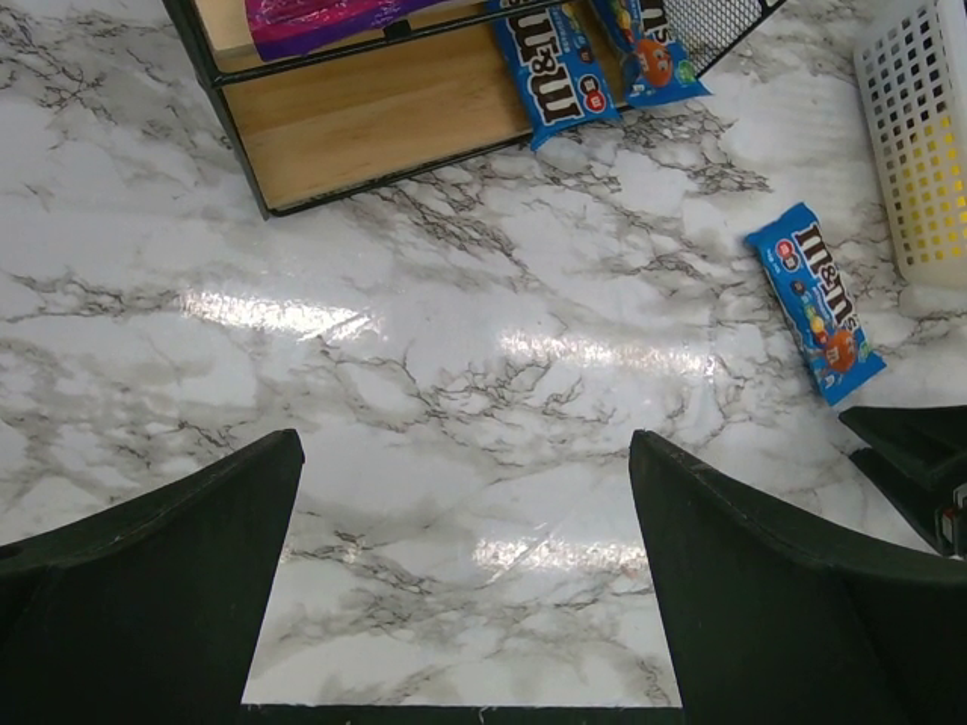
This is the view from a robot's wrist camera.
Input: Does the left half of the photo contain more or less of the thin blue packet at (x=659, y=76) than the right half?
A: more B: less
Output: B
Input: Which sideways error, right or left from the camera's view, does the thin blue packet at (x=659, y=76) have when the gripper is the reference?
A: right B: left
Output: A
